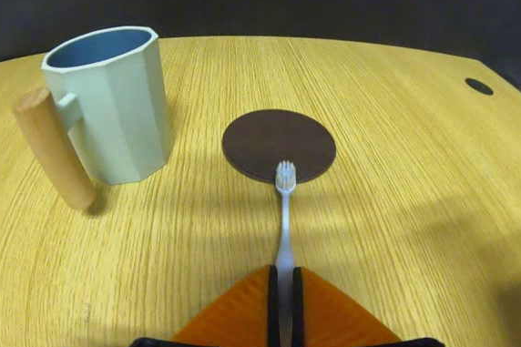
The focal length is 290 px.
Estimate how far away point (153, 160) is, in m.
0.20
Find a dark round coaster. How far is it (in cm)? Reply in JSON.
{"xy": [272, 136], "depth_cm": 25.2}
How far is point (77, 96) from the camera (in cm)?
14.0
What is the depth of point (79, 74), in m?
0.13
